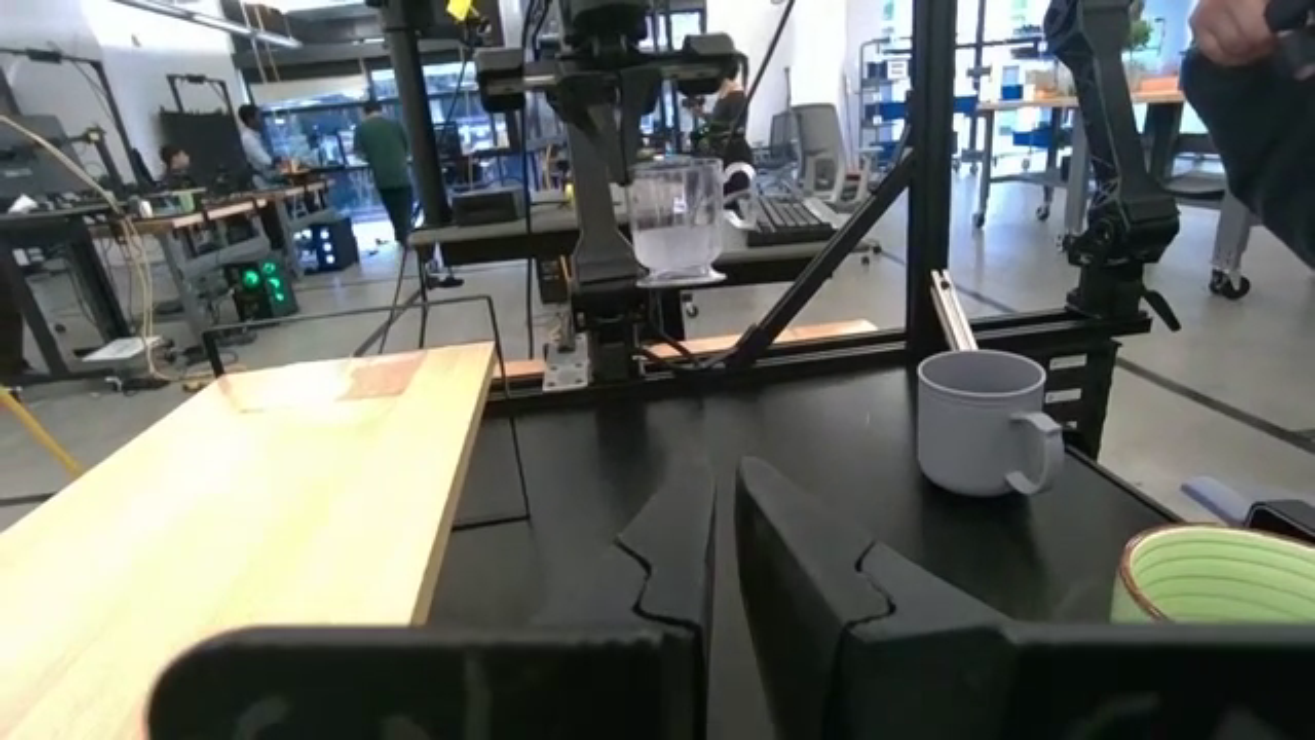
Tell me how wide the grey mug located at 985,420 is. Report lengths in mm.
95 mm
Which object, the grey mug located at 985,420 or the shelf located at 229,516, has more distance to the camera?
The grey mug lies farther out.
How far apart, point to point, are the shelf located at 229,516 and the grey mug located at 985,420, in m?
~0.448 m
